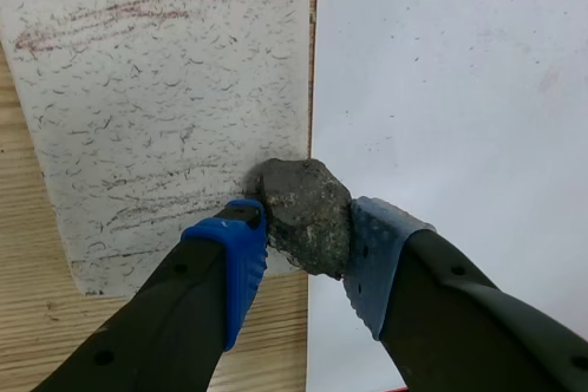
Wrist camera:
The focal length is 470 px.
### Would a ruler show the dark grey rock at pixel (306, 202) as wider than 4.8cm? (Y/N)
N.

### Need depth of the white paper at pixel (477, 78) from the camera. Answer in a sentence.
From the lens, the white paper at pixel (477, 78) is about 12.1cm away.

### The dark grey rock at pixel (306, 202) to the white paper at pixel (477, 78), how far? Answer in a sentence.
The vector from the dark grey rock at pixel (306, 202) to the white paper at pixel (477, 78) has a length of 5.6cm.

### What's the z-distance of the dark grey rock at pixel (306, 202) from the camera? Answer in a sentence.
The dark grey rock at pixel (306, 202) is at a depth of 12.0cm.

